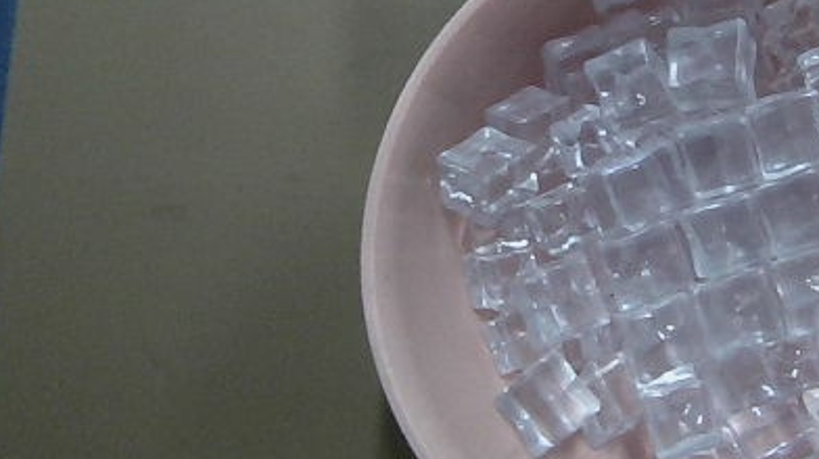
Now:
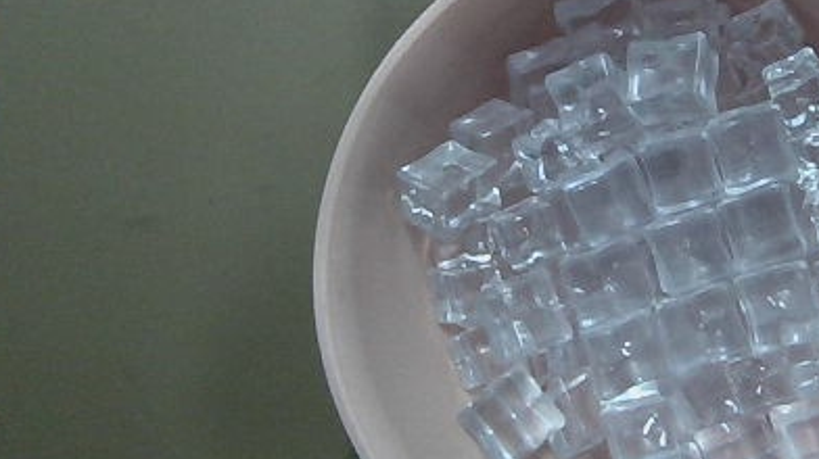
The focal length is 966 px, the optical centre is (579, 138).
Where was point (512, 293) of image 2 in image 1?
[548, 278]
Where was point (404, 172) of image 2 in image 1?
[443, 157]
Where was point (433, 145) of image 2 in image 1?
[470, 130]
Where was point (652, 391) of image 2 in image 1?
[688, 374]
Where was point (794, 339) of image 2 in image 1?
out of view
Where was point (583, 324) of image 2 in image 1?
[622, 308]
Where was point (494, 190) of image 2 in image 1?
[531, 176]
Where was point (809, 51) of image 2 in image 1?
out of view
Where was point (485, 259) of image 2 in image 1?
[521, 245]
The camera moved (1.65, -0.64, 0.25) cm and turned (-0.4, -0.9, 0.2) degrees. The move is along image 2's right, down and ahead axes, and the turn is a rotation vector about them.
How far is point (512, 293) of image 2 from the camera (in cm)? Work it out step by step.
In image 1: (548, 278)
Lens distortion: small
Without the rotation = (548, 278) rotated by (0.4, 0.9, -0.2) degrees = (564, 271)
Parallax in x = 564 - 512 = 52 px
Pixels from centre = 564 - 579 = -15 px
Depth = (focal length * move right - pixels from centre * move ahead) / parallax = (966 * 1.65 - (-15) * 0.25) / 52 = (1593.9 - (-3.75)) / 52 = 1597.65 / 52 = 30.7 cm
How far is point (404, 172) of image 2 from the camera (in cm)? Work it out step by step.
In image 1: (443, 157)
Lens distortion: small
Without the rotation = (443, 157) rotated by (0.4, 0.9, -0.2) degrees = (459, 151)
Parallax in x = 459 - 404 = 55 px
Pixels from centre = 459 - 579 = -120 px
Depth = (focal length * move right - pixels from centre * move ahead) / parallax = (966 * 1.65 - (-120) * 0.25) / 55 = (1593.9 - (-30)) / 55 = 1623.9 / 55 = 29.5 cm
